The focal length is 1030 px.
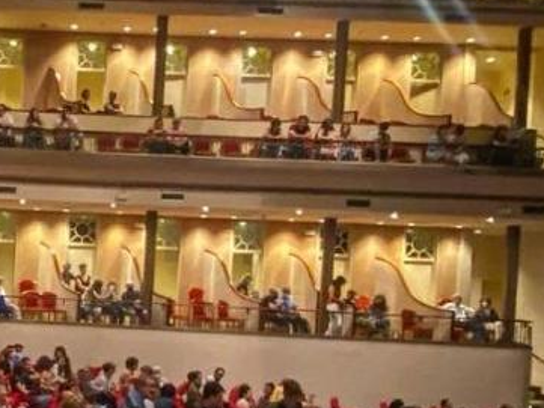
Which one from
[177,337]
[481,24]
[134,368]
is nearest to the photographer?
[134,368]

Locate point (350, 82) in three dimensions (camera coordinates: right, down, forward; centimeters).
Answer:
(150, -247, 2236)

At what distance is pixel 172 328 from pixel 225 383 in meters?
1.30

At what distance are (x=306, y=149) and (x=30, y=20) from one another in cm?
634

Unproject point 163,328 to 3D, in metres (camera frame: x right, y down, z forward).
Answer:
(-1.82, 2.10, 17.34)

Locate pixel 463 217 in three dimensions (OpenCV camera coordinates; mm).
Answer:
(3241, 282, 19274)

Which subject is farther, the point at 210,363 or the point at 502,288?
the point at 502,288

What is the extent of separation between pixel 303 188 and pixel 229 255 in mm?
2963

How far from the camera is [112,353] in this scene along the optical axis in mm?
17152

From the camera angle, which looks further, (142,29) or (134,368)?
(142,29)

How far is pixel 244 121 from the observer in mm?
20248

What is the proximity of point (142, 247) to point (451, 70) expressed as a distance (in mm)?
7187

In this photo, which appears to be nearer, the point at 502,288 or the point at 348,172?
the point at 348,172

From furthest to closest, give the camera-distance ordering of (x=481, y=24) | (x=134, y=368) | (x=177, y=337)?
(x=481, y=24) > (x=177, y=337) > (x=134, y=368)

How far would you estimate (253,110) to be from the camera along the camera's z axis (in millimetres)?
21928

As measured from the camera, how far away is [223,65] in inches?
866

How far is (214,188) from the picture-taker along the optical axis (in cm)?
1843

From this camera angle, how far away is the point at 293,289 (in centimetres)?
2090

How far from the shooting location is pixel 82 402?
9.02 m

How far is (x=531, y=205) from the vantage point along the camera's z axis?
751 inches

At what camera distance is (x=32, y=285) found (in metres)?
19.2

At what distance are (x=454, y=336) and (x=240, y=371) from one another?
3.72 m

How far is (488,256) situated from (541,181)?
3804 millimetres
